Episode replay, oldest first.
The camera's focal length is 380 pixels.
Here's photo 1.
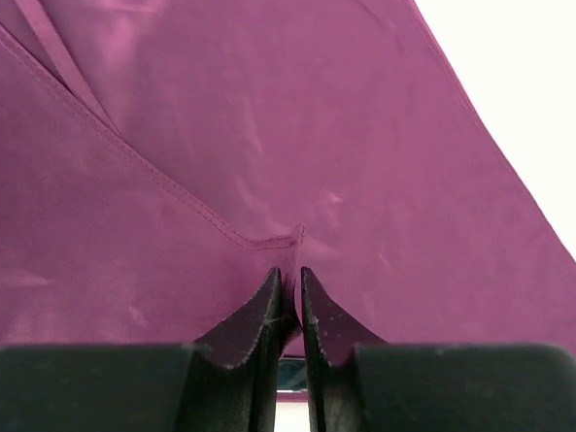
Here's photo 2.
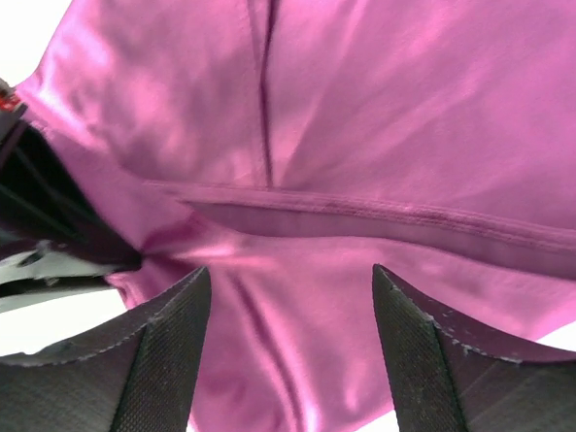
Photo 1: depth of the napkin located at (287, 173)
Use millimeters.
215
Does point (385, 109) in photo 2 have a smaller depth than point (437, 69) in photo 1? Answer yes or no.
yes
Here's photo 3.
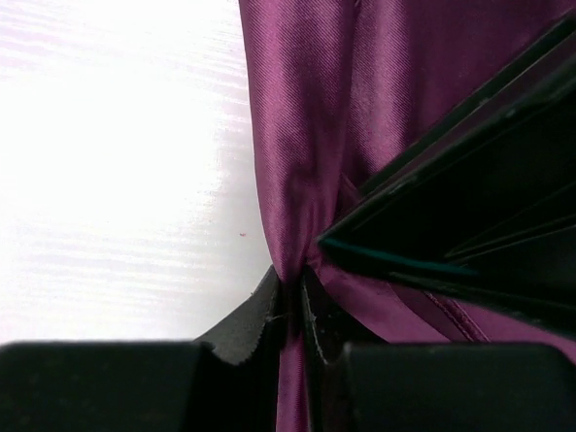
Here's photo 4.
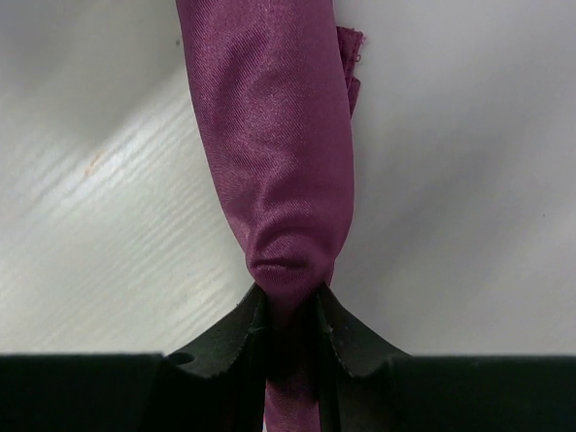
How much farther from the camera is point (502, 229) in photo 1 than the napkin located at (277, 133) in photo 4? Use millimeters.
155
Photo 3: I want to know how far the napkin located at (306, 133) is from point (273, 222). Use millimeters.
32
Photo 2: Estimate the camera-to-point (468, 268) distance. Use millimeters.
160
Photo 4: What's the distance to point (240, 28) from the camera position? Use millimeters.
103
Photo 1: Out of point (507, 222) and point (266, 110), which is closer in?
point (266, 110)
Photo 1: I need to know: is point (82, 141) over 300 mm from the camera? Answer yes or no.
no
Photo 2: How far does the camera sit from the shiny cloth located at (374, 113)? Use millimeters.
159
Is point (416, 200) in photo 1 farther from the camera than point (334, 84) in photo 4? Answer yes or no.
yes
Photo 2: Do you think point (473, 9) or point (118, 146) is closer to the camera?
point (473, 9)
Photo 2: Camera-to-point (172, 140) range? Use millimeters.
187
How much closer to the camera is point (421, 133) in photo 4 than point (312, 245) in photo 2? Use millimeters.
39
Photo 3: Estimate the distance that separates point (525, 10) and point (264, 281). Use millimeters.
130
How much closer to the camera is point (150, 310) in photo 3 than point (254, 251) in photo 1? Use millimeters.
46
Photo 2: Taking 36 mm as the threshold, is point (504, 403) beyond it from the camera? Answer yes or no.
yes
